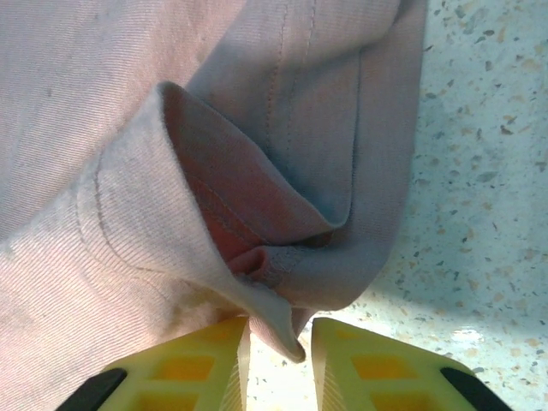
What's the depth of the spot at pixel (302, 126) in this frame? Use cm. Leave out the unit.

9.3

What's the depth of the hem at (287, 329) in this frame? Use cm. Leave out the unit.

8.5

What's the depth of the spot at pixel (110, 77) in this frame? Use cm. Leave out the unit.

10.9

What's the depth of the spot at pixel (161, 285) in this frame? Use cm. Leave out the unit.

8.0

